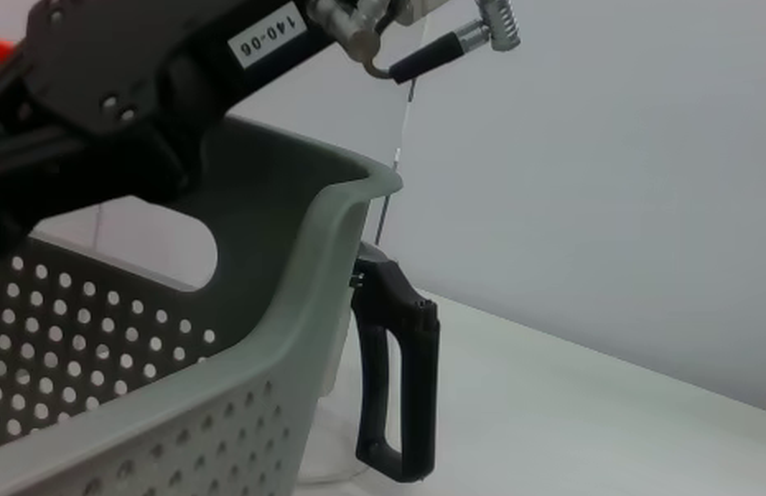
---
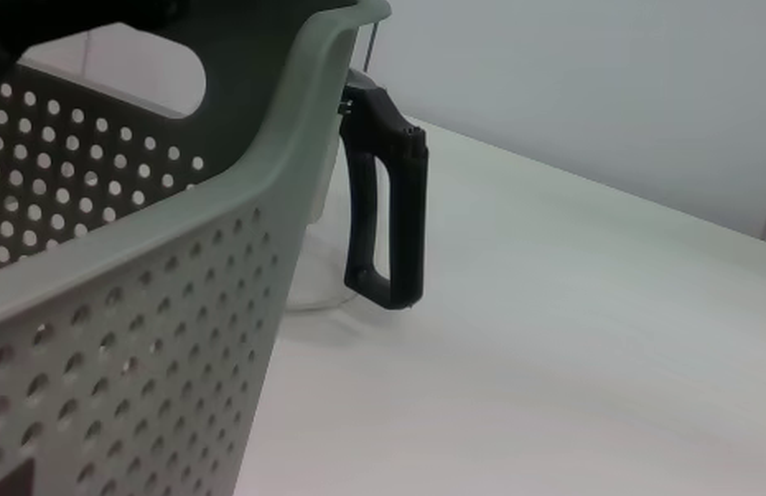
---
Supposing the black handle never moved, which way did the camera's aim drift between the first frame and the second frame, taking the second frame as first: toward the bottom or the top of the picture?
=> the top
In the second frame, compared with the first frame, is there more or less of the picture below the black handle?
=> more
